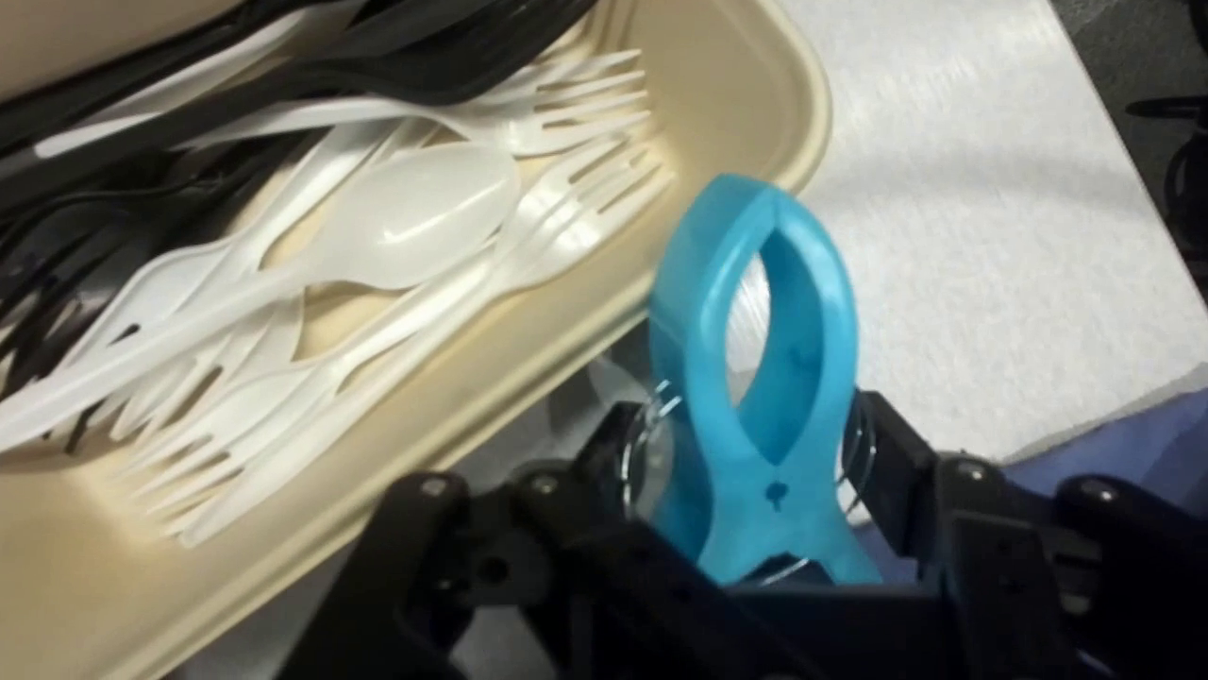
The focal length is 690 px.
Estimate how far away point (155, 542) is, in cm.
16.6
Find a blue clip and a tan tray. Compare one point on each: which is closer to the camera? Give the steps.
Blue clip: pixel (748, 508), depth ≈ 12.3 cm
Tan tray: pixel (119, 601), depth ≈ 14.8 cm
Compare the depths: 12.3 < 14.8
Closer to the camera: blue clip
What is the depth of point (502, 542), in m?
0.109
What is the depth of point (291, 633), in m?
0.168
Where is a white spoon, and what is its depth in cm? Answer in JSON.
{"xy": [392, 239], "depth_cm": 16.5}
